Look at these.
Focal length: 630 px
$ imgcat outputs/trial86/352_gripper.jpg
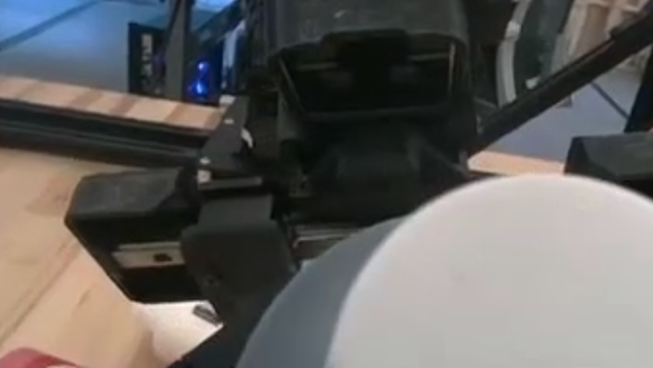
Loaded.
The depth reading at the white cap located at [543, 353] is 4.6 centimeters.
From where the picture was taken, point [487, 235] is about 5.1 centimeters away.
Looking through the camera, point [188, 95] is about 209.9 centimeters away.
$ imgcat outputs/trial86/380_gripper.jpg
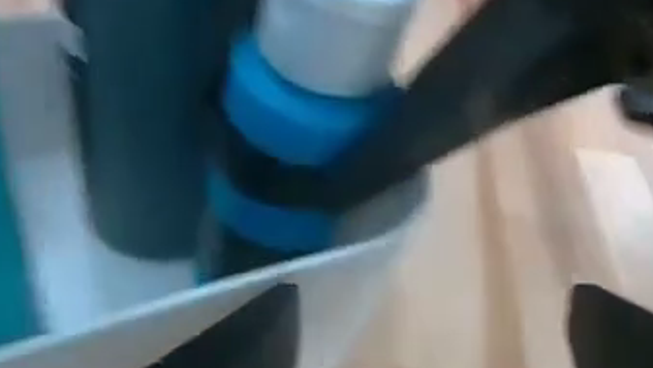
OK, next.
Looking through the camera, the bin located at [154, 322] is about 10.1 centimeters away.
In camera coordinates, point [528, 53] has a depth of 11.2 centimeters.
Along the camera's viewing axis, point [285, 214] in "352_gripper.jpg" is 19.0 centimeters out.
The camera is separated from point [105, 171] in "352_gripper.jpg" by 61.4 centimeters.
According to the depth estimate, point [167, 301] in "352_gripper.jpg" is 22.2 centimeters from the camera.
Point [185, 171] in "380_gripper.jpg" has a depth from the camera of 18.0 centimeters.
